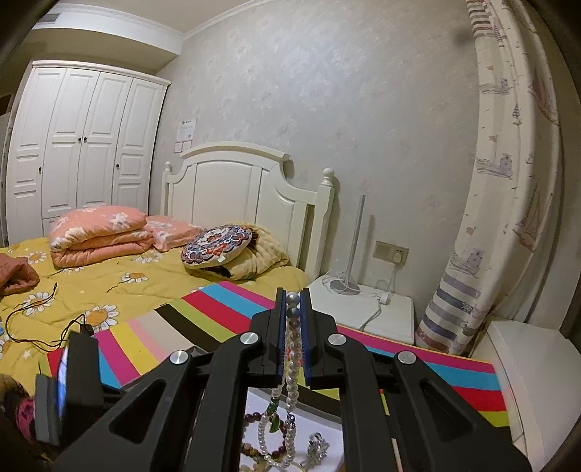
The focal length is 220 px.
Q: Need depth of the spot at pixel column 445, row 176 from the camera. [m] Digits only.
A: 0.86
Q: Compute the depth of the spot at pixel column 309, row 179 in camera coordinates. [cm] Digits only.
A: 120
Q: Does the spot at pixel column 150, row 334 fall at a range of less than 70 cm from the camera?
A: Yep
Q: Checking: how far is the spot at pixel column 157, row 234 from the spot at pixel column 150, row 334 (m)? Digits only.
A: 1.14
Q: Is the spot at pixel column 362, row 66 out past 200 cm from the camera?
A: Nope
